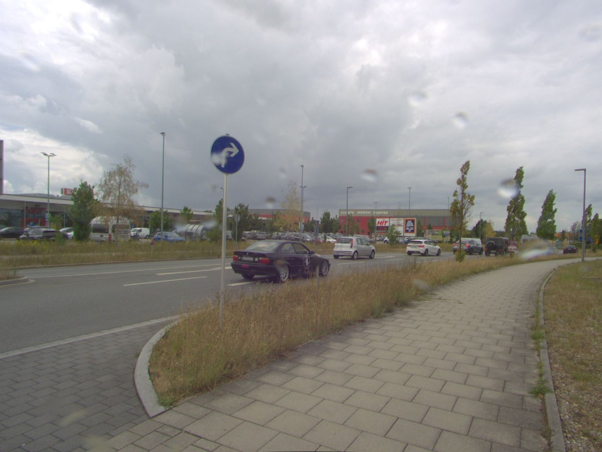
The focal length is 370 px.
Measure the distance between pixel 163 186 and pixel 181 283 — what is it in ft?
87.4

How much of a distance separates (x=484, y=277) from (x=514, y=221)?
1742 cm

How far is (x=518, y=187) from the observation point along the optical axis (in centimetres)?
2941

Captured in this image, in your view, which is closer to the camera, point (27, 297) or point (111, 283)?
point (27, 297)

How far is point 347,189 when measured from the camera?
44579 mm

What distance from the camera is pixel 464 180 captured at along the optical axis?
20.1 m

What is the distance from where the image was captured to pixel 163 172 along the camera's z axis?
3538cm

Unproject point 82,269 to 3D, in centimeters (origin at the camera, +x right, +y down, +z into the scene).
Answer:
(-826, 159, 1412)

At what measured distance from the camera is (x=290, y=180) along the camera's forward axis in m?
40.6

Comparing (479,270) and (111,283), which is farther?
(479,270)

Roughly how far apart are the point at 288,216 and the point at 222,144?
34.0 metres

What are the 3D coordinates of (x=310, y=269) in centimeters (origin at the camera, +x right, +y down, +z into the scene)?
(29, 121, 1060)

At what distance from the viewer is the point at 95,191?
24416 millimetres

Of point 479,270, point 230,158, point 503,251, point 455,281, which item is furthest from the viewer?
point 503,251

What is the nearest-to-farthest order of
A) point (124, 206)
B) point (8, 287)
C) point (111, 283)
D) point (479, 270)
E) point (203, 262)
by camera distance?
point (8, 287) → point (111, 283) → point (479, 270) → point (203, 262) → point (124, 206)

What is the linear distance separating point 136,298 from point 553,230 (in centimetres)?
4036

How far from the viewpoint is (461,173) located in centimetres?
1994

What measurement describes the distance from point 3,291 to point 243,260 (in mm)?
5946

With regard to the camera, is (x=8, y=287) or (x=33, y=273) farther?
(x=33, y=273)

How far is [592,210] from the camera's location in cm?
5107

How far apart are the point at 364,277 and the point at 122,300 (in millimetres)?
6168

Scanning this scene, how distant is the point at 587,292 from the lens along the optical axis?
36.5 ft

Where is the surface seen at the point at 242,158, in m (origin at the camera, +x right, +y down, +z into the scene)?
(-0.95, -1.05, 6.05)
